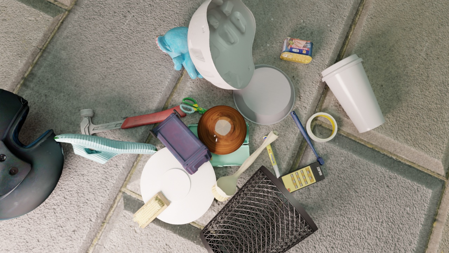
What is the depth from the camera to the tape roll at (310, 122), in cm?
101.1
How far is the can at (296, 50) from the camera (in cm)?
104.7
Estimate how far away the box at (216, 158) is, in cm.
97.3
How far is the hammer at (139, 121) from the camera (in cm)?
98.6
